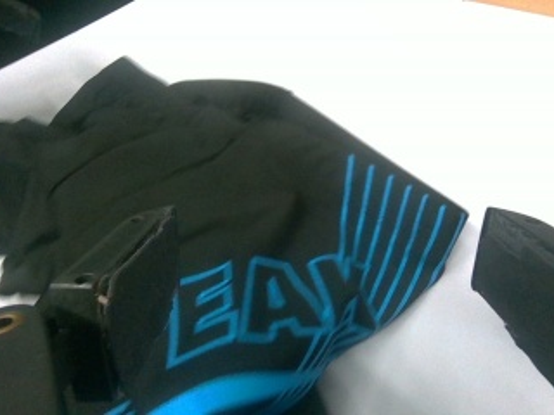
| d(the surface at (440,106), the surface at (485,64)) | 6.0 cm |
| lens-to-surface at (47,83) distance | 41.9 cm |
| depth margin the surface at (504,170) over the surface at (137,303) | 14.2 cm |
